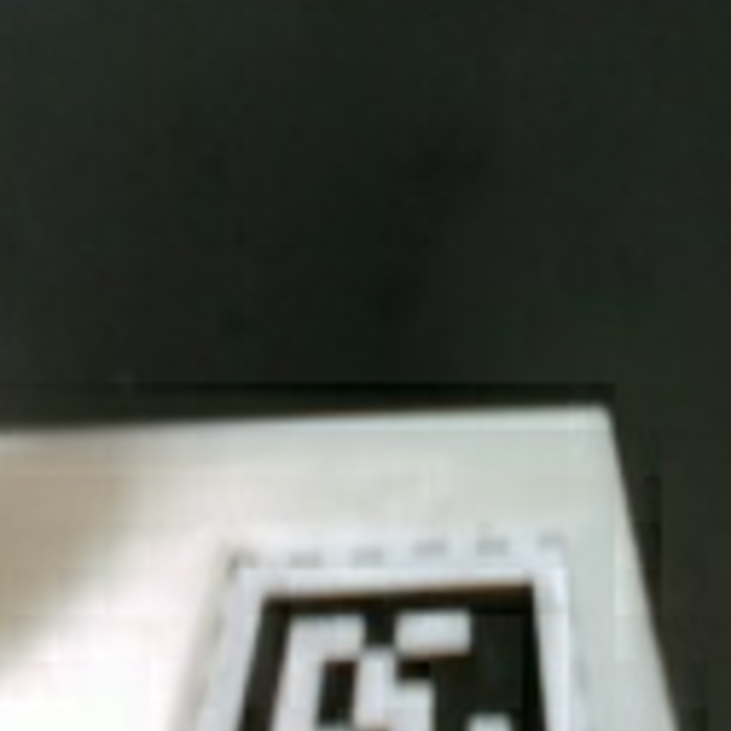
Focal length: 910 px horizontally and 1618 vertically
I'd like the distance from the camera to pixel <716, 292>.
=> 5.2 inches.
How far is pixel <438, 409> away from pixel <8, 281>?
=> 2.4 inches.
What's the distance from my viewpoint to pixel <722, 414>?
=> 5.3 inches.
